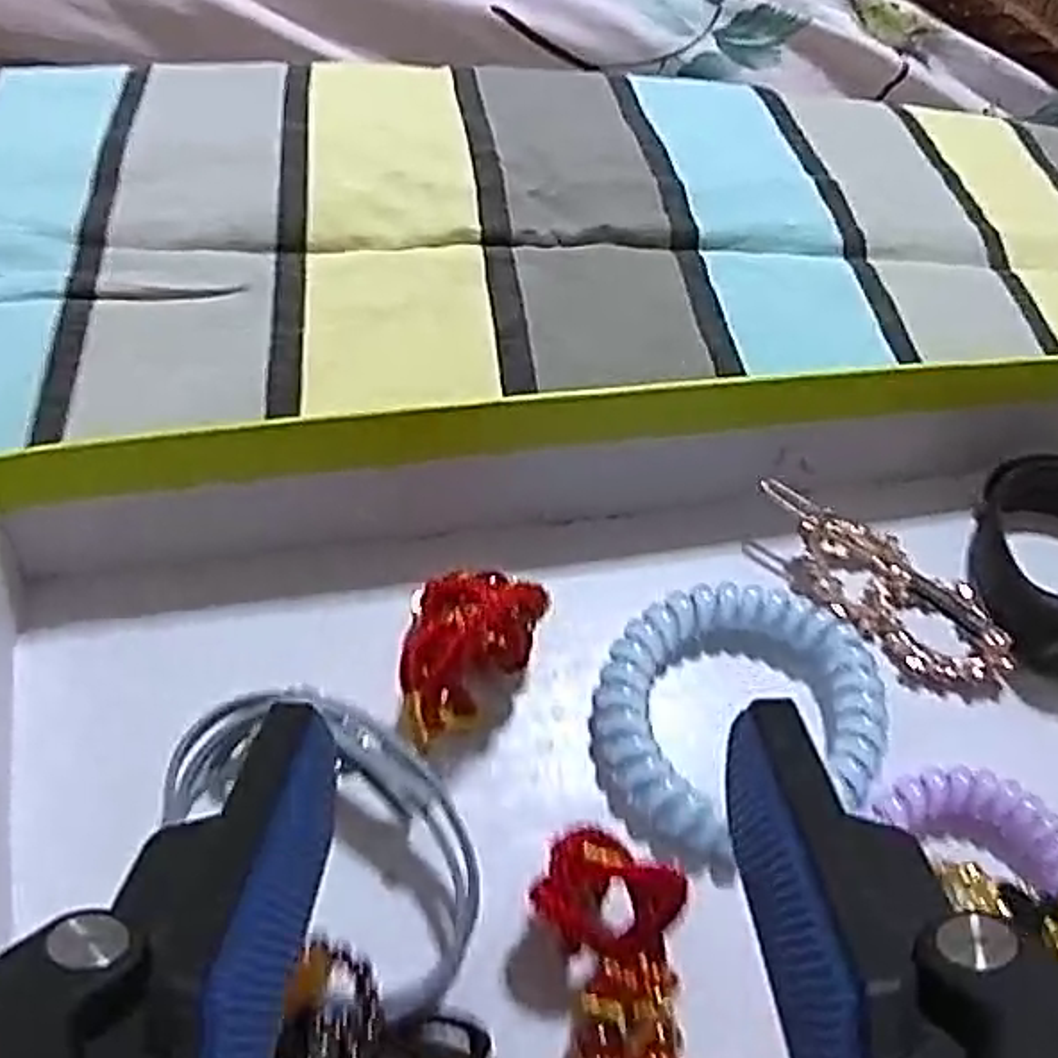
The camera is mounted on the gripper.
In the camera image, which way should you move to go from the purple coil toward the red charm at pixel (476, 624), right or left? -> left
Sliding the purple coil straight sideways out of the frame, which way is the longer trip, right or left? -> left
